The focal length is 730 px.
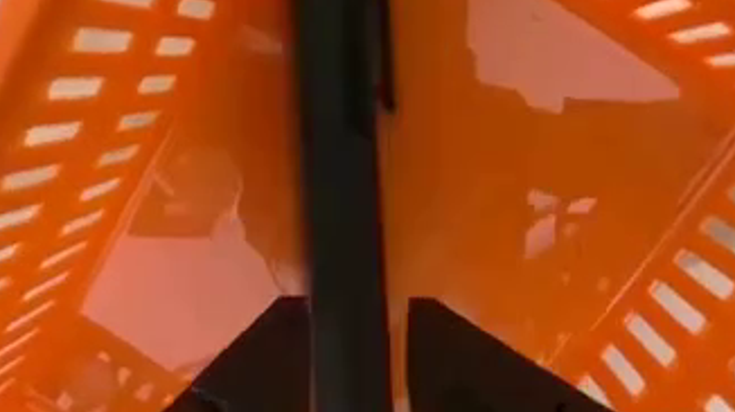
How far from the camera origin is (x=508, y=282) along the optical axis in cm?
14.0

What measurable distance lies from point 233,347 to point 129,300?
64 mm

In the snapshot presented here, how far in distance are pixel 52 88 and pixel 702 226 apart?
10.9 cm

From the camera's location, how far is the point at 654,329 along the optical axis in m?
0.134

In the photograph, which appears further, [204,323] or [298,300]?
[204,323]

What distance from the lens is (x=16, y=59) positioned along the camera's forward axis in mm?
79

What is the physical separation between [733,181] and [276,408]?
0.095 metres

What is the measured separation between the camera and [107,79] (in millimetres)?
102

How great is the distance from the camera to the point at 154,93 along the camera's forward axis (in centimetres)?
11.9

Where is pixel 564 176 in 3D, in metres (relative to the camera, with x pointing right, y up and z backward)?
(0.035, 0.005, -0.134)

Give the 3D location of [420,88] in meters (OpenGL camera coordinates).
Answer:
(0.009, 0.021, -0.131)

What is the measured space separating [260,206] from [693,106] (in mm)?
77

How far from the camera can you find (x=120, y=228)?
13.8 cm

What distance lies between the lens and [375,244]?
12.4 centimetres

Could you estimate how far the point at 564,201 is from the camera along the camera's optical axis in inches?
5.33

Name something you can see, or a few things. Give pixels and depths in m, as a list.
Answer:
- black pen [337,176]: 0.121 m

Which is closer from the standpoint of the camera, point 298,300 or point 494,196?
point 298,300
